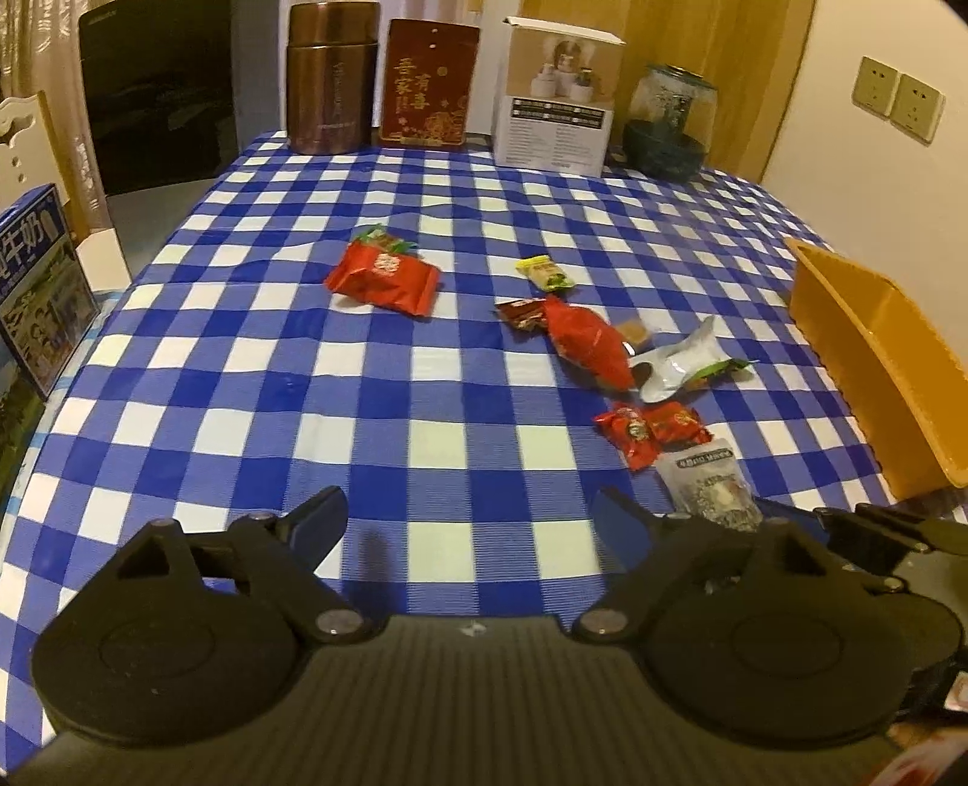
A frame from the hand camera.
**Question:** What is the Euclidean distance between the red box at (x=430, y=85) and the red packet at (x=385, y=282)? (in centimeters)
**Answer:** 33.5 cm

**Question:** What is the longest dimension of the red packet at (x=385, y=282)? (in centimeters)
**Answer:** 6.5 cm

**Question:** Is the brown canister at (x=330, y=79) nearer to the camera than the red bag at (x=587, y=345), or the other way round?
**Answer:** The red bag

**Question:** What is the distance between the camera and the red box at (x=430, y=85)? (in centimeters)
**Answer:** 44.6 cm

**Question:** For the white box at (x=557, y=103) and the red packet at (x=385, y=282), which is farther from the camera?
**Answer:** The white box

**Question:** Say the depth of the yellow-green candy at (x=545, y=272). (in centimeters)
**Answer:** 32.3 cm

